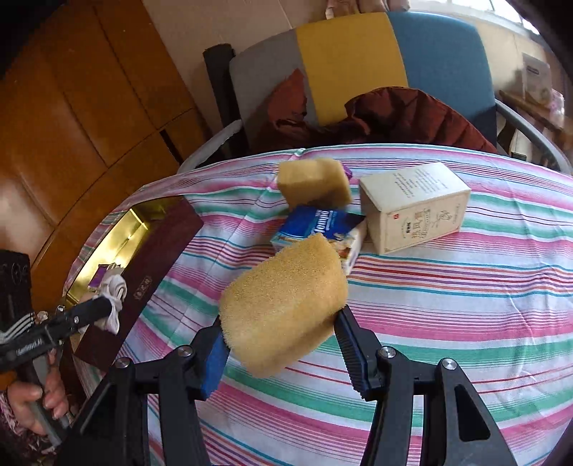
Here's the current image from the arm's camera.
- Please report the distance between the lens and pixel (x=191, y=72).
- 97.5 centimeters.
- is pixel (x=283, y=336) nearer to camera compared to pixel (x=348, y=167)
(Y/N)
- Y.
- I'd like the distance from the camera to pixel (x=186, y=213).
- 28.2 centimeters.
- Does pixel (x=177, y=270) lie beyond 30 centimeters of the camera? (Y/N)
- N.
- Please estimate how far pixel (x=186, y=213) lies from pixel (x=283, y=336).
- 24.8 centimeters.
- Does pixel (x=177, y=208) or pixel (x=178, y=101) sit farther from the camera?
- Pixel (x=178, y=101).
- Length of the straight line joining pixel (x=191, y=72) and pixel (x=177, y=208)?
- 137.5 centimeters.
- Compute the norm of the vector from pixel (x=177, y=270) to pixel (x=178, y=101).
- 136.6 centimeters.
